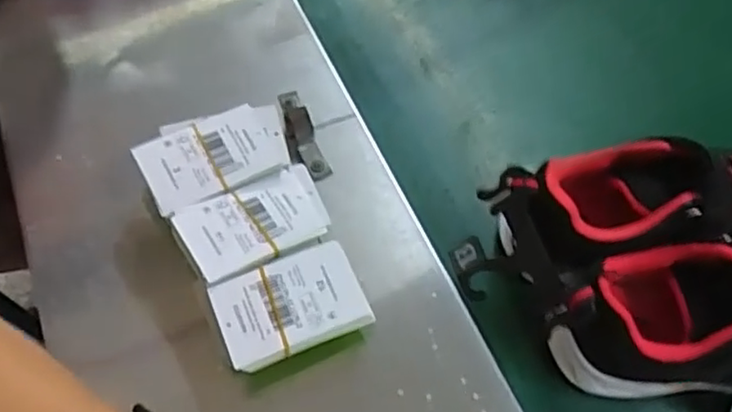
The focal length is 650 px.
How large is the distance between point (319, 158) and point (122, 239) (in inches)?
5.60

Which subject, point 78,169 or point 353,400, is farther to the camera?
point 78,169

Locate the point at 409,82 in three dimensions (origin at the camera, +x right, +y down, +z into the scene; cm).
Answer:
(3.4, -9.6, 50.4)

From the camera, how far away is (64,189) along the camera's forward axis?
0.435 metres

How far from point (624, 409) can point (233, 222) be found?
0.858 ft

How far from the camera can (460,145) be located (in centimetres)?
48.5

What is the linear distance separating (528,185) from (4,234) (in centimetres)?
44.6

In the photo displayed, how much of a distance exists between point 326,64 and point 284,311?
0.199 meters

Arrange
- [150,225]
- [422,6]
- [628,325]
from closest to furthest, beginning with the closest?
[628,325] → [150,225] → [422,6]

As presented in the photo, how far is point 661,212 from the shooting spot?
37.8 centimetres

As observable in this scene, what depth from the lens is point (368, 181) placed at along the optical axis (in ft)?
1.442

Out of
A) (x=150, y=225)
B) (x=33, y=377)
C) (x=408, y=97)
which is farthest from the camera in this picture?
(x=408, y=97)

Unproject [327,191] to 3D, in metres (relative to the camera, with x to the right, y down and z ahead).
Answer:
(-0.026, -0.010, 0.443)

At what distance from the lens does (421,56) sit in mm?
525

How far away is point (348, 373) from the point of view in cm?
39.0

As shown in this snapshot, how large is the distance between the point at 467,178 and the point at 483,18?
0.159m

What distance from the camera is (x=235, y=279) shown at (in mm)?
366

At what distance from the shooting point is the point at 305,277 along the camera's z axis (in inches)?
14.43

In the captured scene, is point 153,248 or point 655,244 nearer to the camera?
point 655,244

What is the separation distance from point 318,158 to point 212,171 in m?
0.084

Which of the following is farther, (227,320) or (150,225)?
(150,225)

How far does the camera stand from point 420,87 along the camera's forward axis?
50.0 cm

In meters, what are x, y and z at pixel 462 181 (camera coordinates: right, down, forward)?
(0.071, -0.018, 0.473)
